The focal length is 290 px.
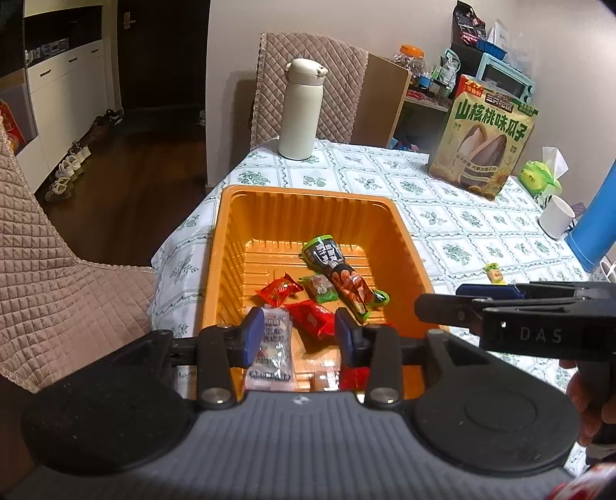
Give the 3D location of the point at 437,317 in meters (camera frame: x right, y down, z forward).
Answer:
(0.083, 0.045, 0.156)

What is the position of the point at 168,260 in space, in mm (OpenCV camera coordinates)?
(-172, 23, 347)

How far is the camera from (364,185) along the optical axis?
48.9 centimetres

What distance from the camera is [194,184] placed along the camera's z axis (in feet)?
5.363

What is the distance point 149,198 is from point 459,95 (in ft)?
5.207

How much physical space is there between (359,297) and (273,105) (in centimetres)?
96.6

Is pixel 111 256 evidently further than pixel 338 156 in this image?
Yes

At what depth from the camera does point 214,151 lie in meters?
1.383

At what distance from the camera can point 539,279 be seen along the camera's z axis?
39.4 centimetres

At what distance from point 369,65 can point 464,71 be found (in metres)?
0.479

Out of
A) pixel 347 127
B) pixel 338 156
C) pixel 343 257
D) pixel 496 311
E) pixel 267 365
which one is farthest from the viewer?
pixel 347 127

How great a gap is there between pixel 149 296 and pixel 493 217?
0.810 m

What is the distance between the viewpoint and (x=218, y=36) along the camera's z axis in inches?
38.07

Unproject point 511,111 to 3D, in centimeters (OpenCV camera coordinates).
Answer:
(42.0, -26.2, 41.1)

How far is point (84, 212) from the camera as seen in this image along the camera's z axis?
4.431 feet

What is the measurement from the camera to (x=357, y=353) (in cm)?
9.7

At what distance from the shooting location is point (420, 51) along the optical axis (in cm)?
99.8

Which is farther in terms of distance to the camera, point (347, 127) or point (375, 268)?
point (347, 127)

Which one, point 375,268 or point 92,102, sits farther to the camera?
point 92,102

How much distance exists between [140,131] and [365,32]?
2.005 metres

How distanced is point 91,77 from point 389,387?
2.845 m

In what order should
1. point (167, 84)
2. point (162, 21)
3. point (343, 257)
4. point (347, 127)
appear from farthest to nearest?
point (167, 84), point (162, 21), point (347, 127), point (343, 257)

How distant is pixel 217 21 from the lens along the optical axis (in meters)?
0.913
